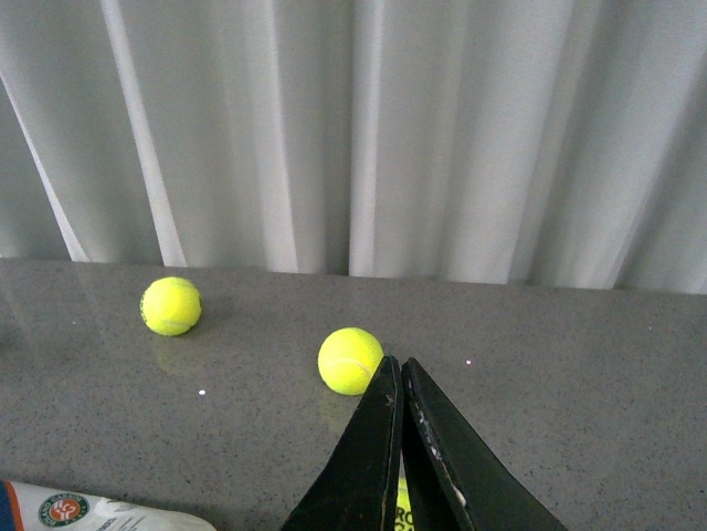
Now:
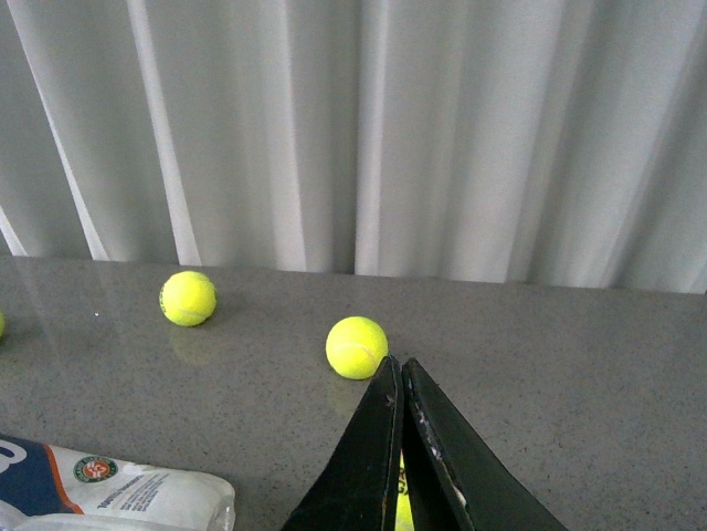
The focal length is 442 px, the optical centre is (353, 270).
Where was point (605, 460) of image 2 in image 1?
[617, 484]
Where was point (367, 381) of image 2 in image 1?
[361, 395]
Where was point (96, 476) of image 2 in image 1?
[64, 518]
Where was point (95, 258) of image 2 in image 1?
[74, 259]
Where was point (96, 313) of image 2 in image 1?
[73, 321]
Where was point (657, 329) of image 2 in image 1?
[666, 334]
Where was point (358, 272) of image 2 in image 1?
[352, 273]
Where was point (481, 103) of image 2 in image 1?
[483, 95]
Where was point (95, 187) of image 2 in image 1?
[70, 185]
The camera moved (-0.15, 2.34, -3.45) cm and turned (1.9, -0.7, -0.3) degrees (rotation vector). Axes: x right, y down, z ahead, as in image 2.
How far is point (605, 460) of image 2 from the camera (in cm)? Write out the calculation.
Match in image 1: (617, 484)
Lens distortion: small
With the camera's turn undone = (617, 484) rotated by (-1.9, 0.7, 0.3) degrees = (628, 506)
Parallax in y = 506 - 460 = 46 px
Pixels from centre = 506 - 270 = 236 px
Depth = (focal length · move down - pixels from centre · move ahead) / parallax = (442 · 2.34 - 236 · (-3.45)) / 46 = (1034.28 - (-814.2)) / 46 = 1848.48 / 46 = 40.2 cm
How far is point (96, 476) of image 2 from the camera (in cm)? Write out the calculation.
Match in image 1: (64, 518)
Lens distortion: small
With the camera's turn undone = (64, 518) rotated by (-1.9, 0.7, 0.3) degrees = (65, 534)
Parallax in y = 534 - 476 = 58 px
Pixels from centre = 534 - 270 = 264 px
Depth = (focal length · move down - pixels from centre · move ahead) / parallax = (442 · 2.34 - 264 · (-3.45)) / 58 = (1034.28 - (-910.8)) / 58 = 1945.08 / 58 = 33.5 cm
